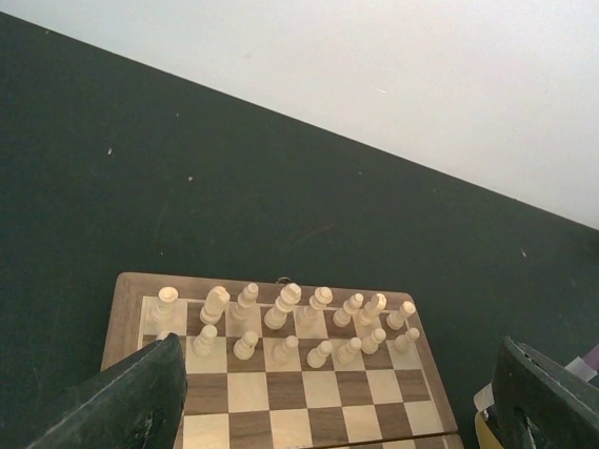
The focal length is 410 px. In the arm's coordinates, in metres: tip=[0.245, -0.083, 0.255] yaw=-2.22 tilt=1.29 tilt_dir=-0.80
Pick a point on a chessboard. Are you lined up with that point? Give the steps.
Chessboard: pixel (258, 411)
Spot straight below the gripper: below the picture
Gap right in the picture ≈ 0.042 m
Gap up in the picture ≈ 0.075 m
Picture right, in the arm's axes = (cos(yaw), sin(yaw)) = (cos(-2.22), sin(-2.22)) = (-0.605, -0.797)
Picture up, in the arm's axes = (-sin(yaw), cos(yaw)) = (0.797, -0.605)
Move = gap right * picture right + gap up * picture up = 0.042 * (-0.605, -0.797) + 0.075 * (0.797, -0.605) = (0.034, -0.079) m
Goal = tip + move = (0.245, -0.083) + (0.034, -0.079) = (0.279, -0.162) m
Length of the move = sqrt(0.034^2 + (-0.079)^2) = 0.086 m
Lined up (within 0.02 m)? 0.086 >= 0.02, so no
